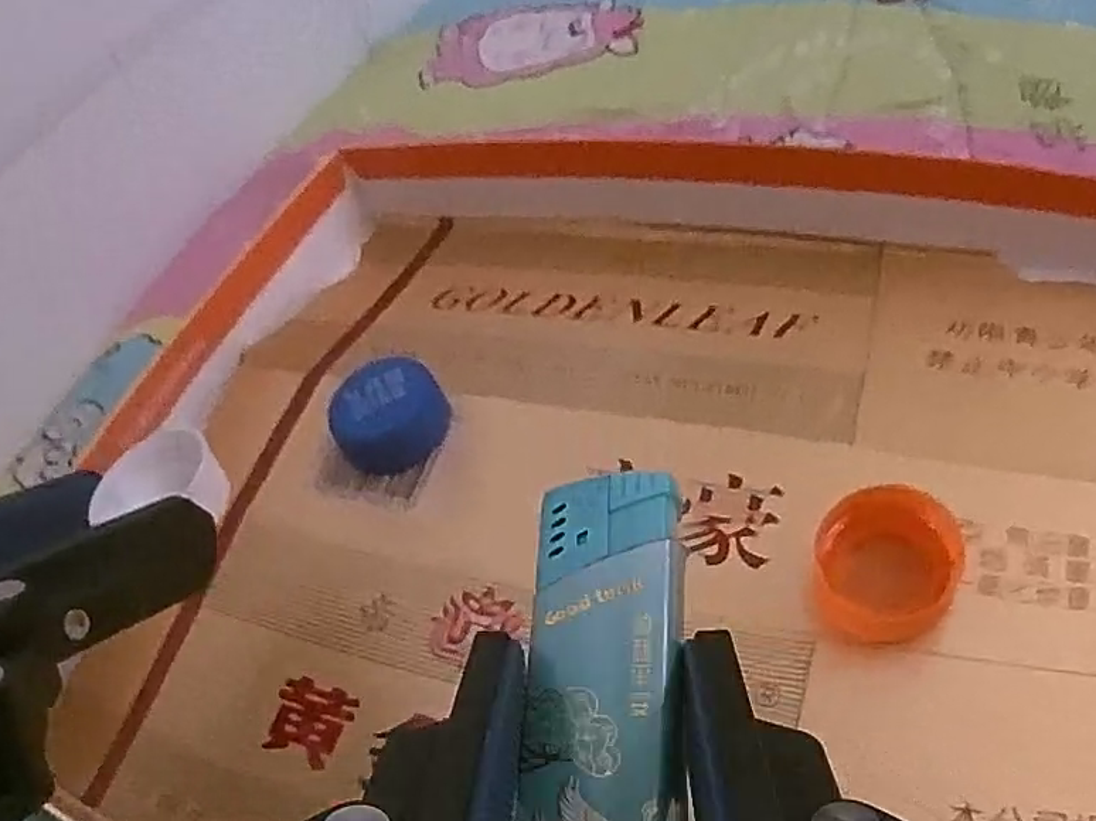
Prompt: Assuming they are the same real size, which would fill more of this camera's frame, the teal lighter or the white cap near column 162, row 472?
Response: the teal lighter

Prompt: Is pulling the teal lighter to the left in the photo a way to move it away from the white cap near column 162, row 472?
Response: no

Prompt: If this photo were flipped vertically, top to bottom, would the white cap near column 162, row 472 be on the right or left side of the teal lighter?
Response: left

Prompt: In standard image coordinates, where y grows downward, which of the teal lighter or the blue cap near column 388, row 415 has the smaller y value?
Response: the blue cap

